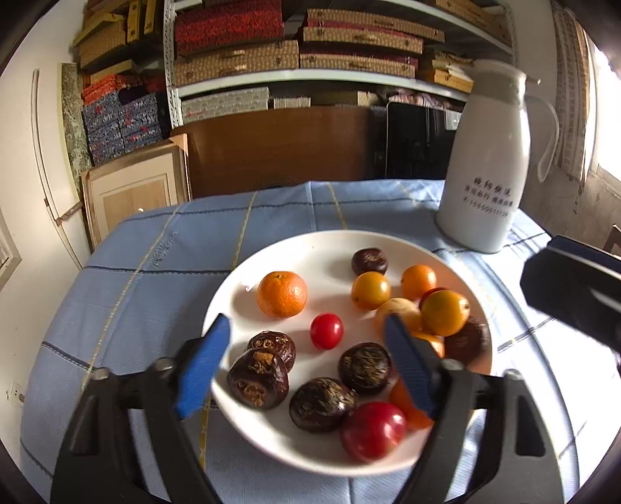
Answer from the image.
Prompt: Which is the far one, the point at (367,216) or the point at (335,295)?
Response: point at (367,216)

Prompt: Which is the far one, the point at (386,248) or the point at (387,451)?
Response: point at (386,248)

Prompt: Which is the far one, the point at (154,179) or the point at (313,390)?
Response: point at (154,179)

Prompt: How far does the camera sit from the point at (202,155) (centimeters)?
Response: 89.3

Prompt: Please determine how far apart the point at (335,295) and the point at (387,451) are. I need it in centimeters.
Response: 16.5

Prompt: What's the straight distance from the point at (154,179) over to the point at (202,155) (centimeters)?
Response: 24.2

